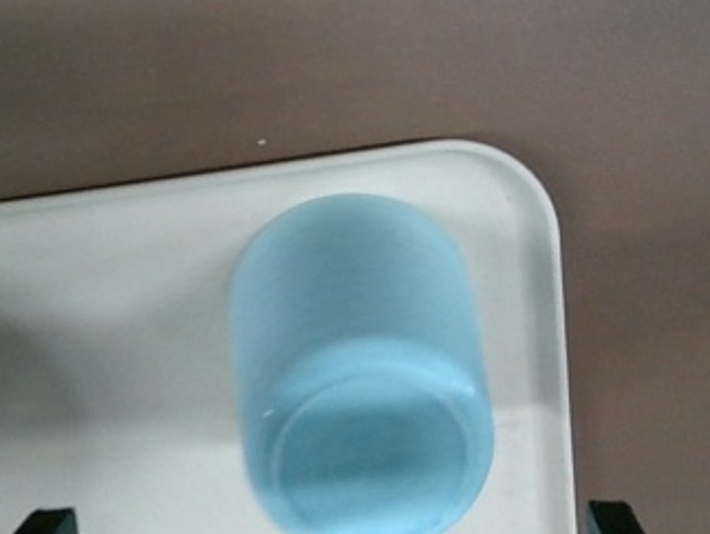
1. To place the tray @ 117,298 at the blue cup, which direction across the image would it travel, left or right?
Right.
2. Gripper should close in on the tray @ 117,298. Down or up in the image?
Up.
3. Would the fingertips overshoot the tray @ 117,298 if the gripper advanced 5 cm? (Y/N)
N.
